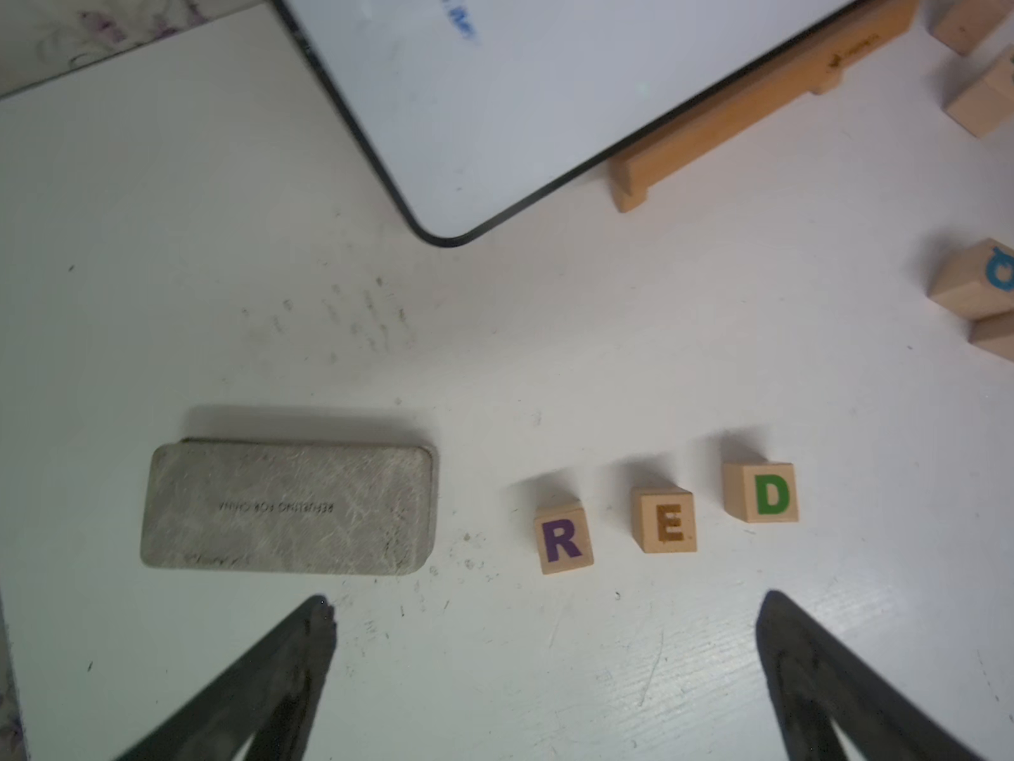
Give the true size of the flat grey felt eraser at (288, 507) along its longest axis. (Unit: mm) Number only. 165
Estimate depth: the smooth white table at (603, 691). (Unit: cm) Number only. 25.3
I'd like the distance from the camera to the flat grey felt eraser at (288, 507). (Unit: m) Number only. 0.240
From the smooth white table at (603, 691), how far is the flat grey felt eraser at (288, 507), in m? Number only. 0.209
